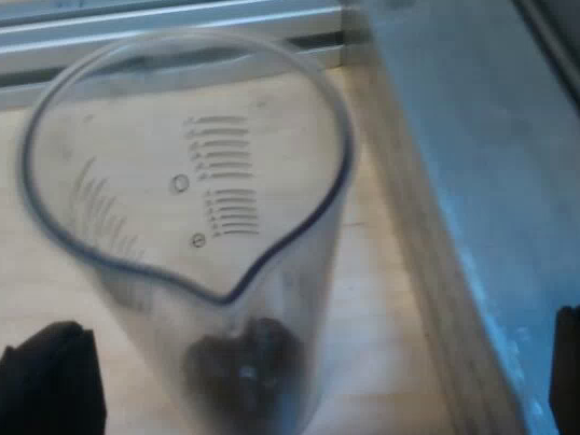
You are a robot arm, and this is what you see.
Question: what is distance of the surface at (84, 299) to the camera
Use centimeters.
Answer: I'd estimate 21.8 cm.

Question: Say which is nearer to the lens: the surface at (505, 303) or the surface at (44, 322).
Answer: The surface at (505, 303), by the look of it.

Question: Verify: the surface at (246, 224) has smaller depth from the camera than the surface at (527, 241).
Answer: no

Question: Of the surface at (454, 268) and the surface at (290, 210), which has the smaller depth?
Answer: The surface at (454, 268) is nearer the lens.

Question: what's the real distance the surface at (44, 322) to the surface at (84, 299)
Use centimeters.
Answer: It's about 1.4 cm.

